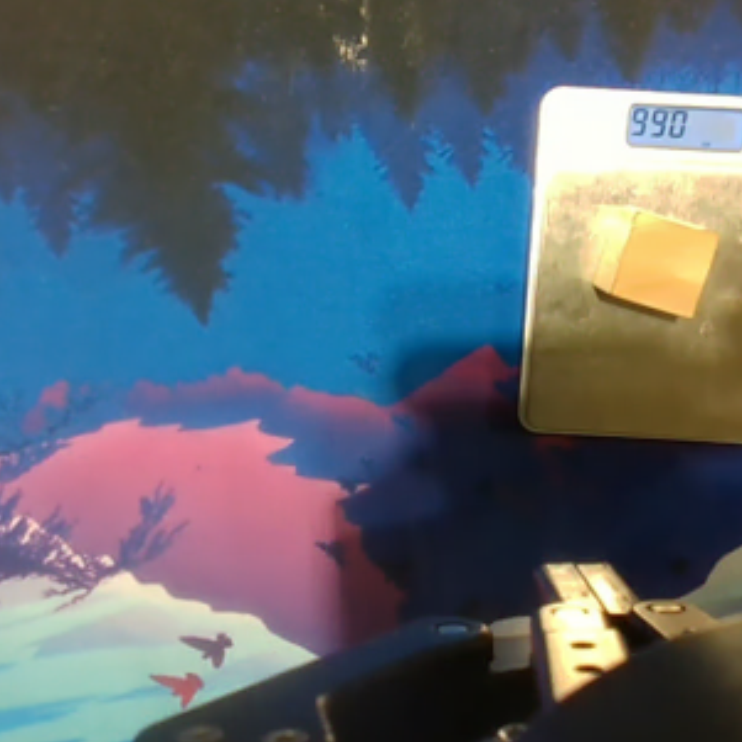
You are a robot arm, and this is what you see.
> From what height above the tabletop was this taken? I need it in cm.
41.6 centimeters
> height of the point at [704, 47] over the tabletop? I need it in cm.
0.0 centimeters
